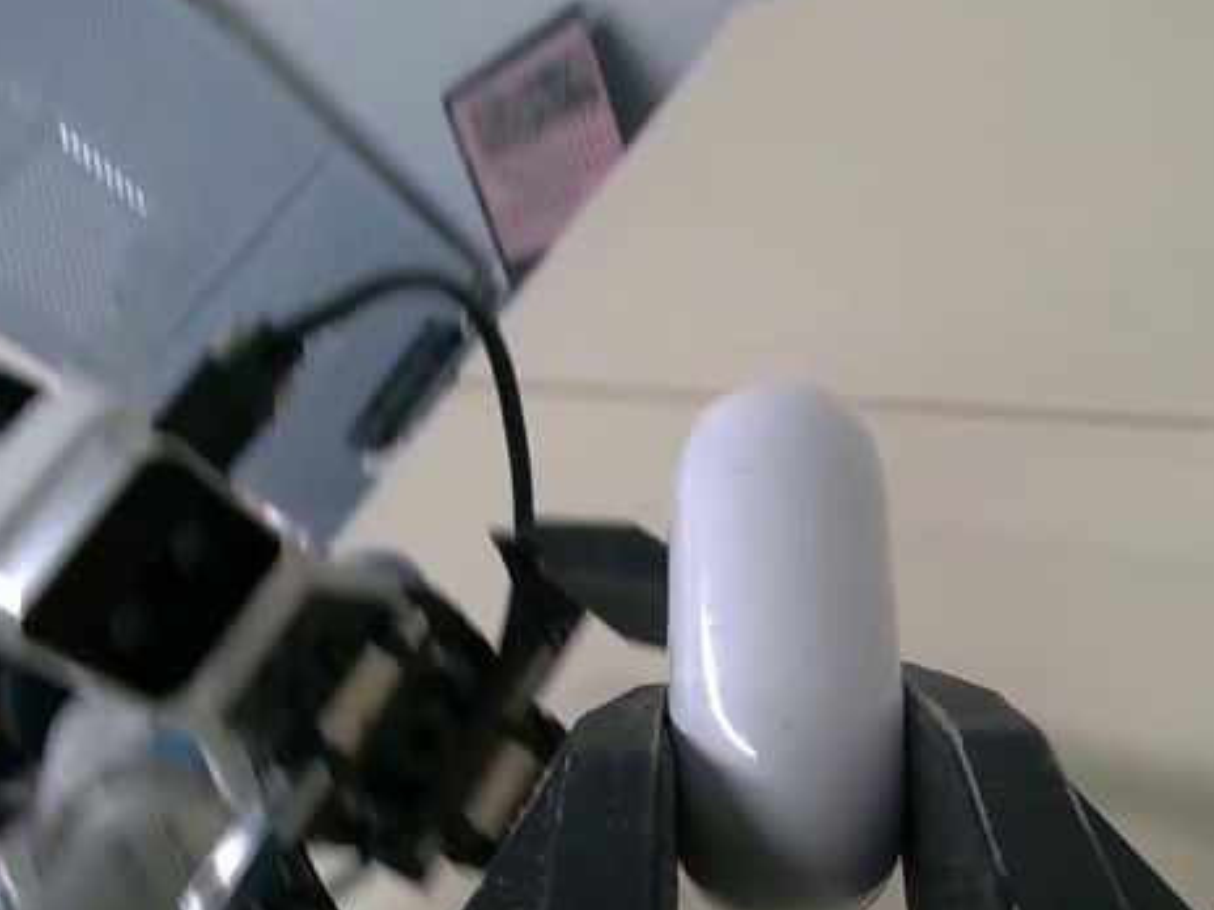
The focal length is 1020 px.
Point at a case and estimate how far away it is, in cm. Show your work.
Position in the image: (780, 628)
Endpoints: (671, 655), (898, 655)
Apparent size = 898 − 671 = 227 px
True size ≈ 2.0 cm
Depth = focal length × true size / apparent size = 1020 × 2.0 / 227 = 9.0 cm
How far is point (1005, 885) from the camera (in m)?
0.07
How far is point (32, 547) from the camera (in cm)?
16.7
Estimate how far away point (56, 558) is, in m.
0.17
